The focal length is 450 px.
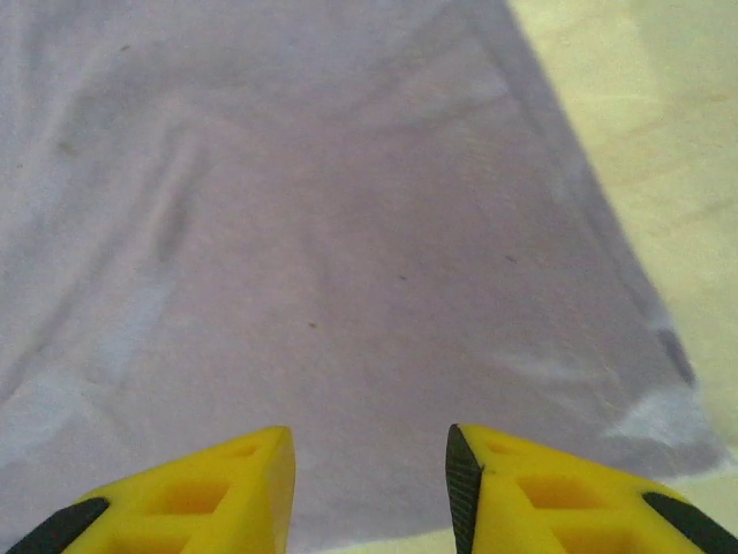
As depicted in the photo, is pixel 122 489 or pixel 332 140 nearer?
pixel 122 489

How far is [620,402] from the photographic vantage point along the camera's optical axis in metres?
0.133

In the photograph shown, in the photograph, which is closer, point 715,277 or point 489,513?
point 489,513

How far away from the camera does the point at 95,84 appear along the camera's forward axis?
0.152 meters

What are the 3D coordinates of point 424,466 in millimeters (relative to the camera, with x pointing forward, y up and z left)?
(156, -65, -21)

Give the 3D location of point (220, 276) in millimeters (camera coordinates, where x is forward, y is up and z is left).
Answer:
(158, 1, 50)

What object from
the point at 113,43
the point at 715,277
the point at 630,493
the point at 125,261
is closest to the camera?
the point at 630,493

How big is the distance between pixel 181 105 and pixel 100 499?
122 millimetres

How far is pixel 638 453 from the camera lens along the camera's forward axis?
136mm

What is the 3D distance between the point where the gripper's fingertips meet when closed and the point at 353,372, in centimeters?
6.1

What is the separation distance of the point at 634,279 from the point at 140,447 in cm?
19.4

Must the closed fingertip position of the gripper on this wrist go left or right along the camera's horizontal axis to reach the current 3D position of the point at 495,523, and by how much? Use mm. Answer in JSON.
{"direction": "right", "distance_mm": 17}

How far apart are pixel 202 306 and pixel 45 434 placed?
11.2 centimetres

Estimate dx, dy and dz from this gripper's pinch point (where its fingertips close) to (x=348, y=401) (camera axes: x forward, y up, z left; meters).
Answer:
(0.064, -0.007, 0.007)

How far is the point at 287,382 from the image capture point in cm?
16.2

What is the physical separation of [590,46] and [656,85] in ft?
0.062

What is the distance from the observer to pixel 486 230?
131 mm

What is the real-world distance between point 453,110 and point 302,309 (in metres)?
0.078

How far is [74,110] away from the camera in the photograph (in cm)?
15.7

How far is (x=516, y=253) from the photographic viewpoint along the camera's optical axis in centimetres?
13.0

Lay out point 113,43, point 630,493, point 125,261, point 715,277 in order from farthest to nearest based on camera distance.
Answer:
1. point 125,261
2. point 113,43
3. point 715,277
4. point 630,493

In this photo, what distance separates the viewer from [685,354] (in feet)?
0.411

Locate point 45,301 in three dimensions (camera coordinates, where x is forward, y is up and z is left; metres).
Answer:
(0.182, -0.009, 0.129)

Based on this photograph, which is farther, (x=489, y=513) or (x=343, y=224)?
(x=343, y=224)

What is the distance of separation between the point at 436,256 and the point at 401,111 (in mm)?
43

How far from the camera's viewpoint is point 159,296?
16.7 cm

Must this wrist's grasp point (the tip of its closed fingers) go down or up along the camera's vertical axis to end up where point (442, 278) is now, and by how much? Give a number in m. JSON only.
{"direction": "up", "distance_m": 0.035}
